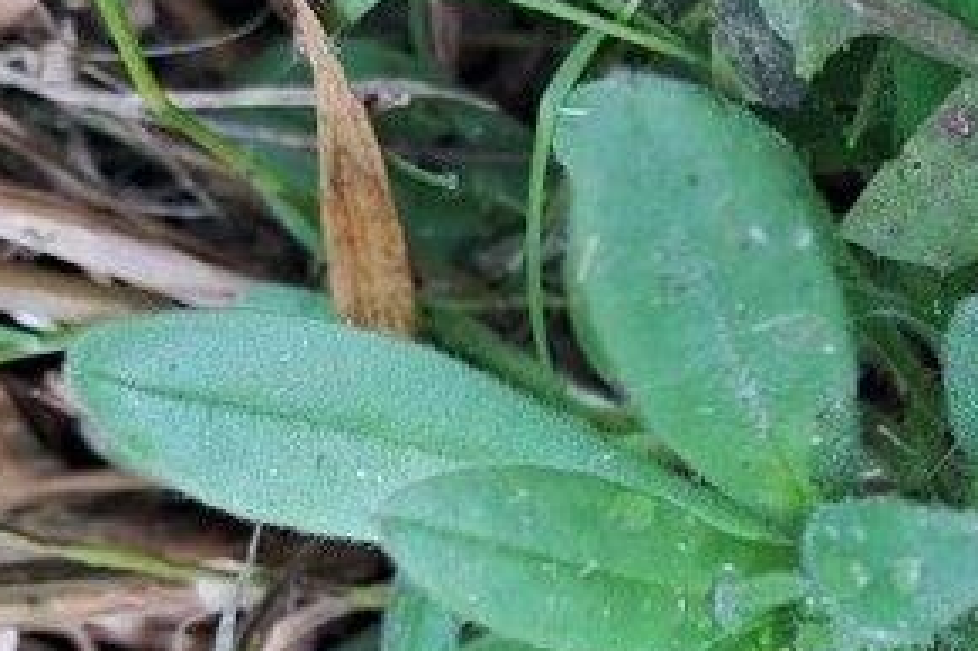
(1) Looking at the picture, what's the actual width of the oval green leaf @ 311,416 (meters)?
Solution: 0.020 meters
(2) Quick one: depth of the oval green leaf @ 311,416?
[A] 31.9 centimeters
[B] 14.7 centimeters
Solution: [A]
